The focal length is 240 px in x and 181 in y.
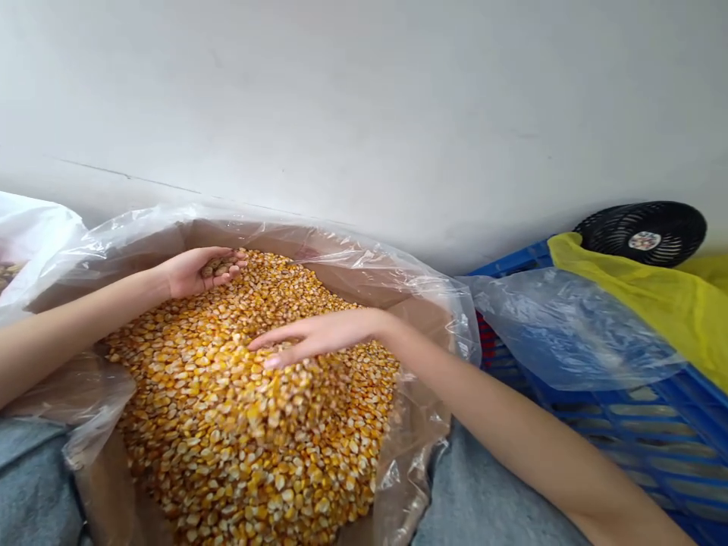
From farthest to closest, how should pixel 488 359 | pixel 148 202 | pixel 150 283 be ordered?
pixel 488 359 → pixel 148 202 → pixel 150 283

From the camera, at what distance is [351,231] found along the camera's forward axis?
1.334 ft

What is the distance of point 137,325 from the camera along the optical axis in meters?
0.22

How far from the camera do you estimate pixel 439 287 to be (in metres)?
0.41

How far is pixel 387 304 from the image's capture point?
49.7 centimetres

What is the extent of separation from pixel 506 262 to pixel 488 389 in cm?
37.6

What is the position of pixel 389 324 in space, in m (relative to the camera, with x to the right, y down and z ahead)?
(0.020, 0.060, 0.228)

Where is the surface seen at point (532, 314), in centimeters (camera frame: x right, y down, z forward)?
(23.1, 7.9, 43.2)

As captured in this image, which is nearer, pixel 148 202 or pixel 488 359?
pixel 148 202

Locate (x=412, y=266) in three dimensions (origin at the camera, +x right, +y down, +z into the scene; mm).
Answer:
(71, -13, 419)

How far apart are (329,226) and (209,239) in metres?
0.19

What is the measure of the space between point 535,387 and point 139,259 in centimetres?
58.8

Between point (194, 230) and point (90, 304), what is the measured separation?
161mm

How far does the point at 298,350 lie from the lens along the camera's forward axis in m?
0.21

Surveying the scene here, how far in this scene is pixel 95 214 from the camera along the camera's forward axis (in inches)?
10.97

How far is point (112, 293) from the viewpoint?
6.18 inches

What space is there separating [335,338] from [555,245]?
1.190 ft

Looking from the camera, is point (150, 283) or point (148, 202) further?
point (148, 202)

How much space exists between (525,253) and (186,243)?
0.55 m

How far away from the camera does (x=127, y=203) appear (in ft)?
0.93

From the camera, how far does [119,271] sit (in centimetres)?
18.7

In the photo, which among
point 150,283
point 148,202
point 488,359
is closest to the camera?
point 150,283
